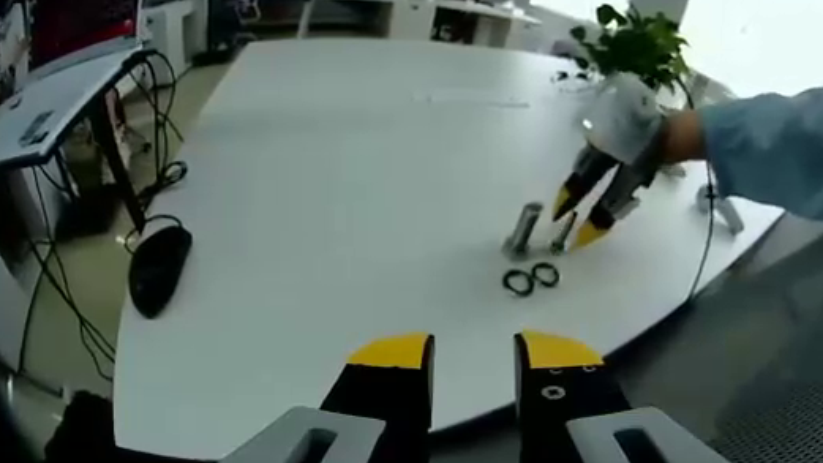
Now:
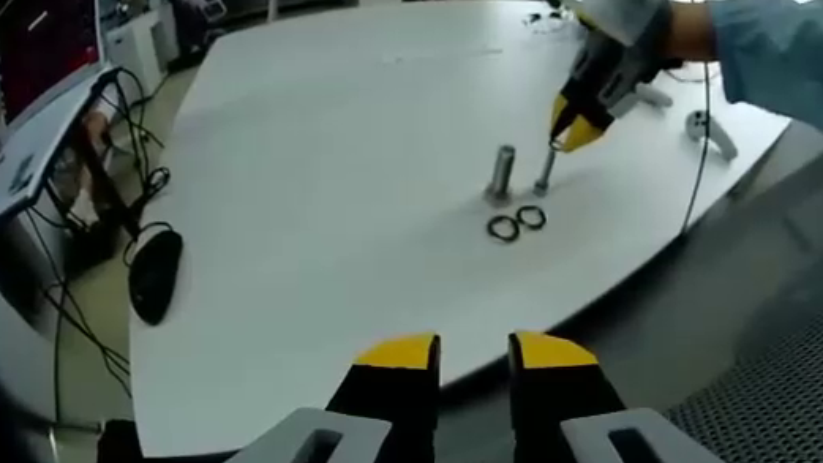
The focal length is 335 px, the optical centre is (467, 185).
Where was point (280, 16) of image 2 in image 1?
[310, 34]
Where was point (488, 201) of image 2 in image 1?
[506, 254]
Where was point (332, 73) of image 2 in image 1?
[361, 101]
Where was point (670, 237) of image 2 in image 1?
[677, 303]
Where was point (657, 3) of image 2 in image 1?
moved
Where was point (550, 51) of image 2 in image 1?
[574, 110]
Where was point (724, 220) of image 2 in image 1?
[725, 292]
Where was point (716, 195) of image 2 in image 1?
[721, 266]
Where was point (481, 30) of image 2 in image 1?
[509, 83]
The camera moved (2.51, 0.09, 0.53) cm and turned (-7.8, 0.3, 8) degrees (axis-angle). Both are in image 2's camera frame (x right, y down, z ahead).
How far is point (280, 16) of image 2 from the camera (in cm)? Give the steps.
Same point in image 1: (310, 34)
Lens distortion: too large to triangulate
Estimated depth ~ 369.7 cm
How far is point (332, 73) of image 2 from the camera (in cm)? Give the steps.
Same point in image 1: (361, 101)
Lens distortion: too large to triangulate
Estimated depth ~ 60.2 cm
